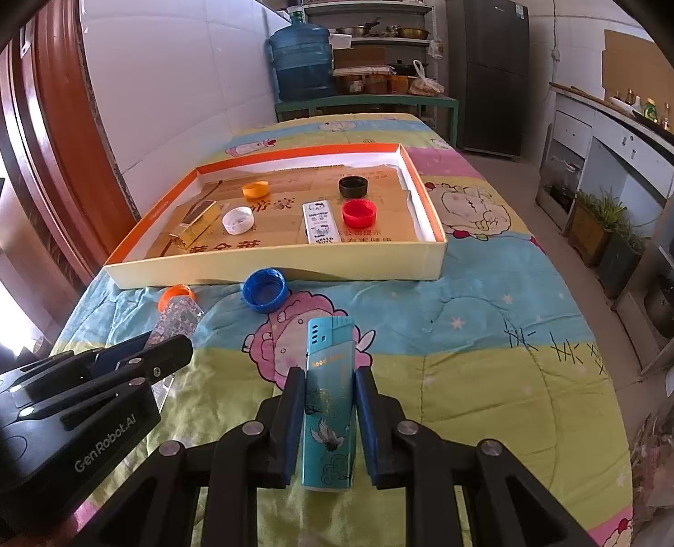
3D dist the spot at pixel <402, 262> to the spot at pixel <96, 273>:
444 mm
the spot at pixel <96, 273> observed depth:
317 mm
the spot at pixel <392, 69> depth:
991 mm
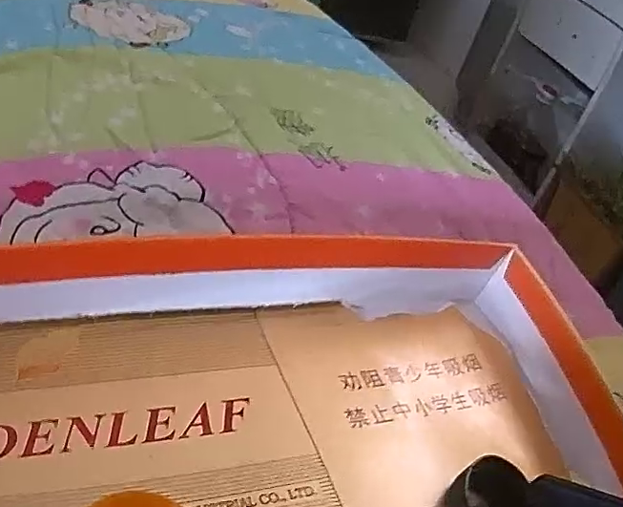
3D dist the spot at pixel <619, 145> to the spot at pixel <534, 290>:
1339 mm
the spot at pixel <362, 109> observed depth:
385 mm
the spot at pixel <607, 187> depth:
1287 mm
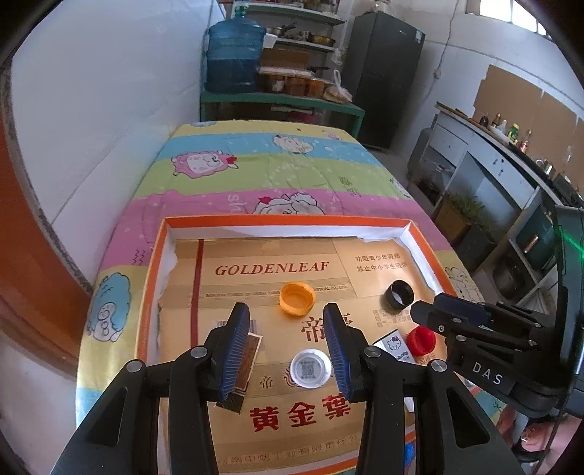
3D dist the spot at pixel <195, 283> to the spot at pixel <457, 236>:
1401 mm
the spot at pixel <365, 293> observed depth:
213 mm
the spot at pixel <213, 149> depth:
395 mm
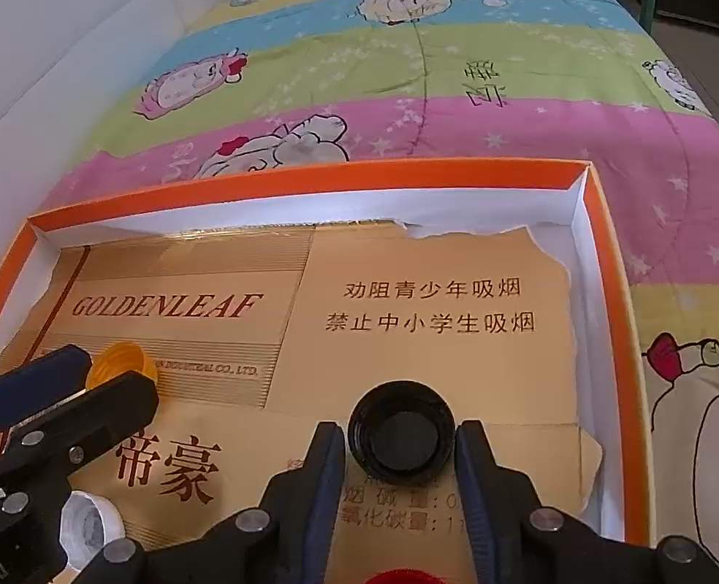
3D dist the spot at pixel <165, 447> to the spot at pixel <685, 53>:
1890 mm
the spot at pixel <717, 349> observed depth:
125 mm
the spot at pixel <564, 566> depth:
59 mm
